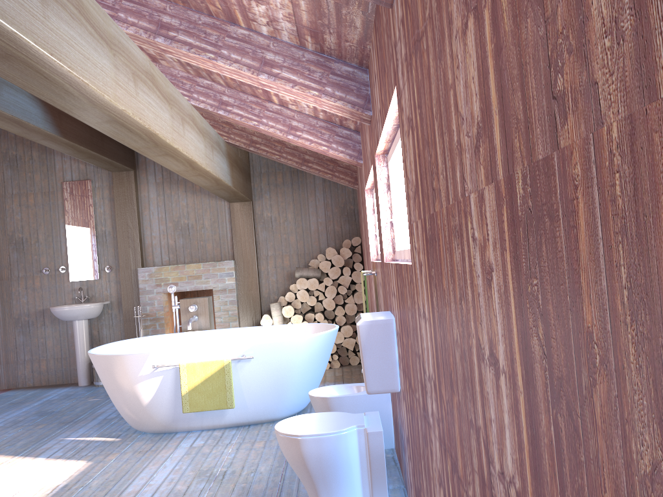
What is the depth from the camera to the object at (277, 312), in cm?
641.1
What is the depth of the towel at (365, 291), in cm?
423.9
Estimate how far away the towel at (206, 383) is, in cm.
411.6
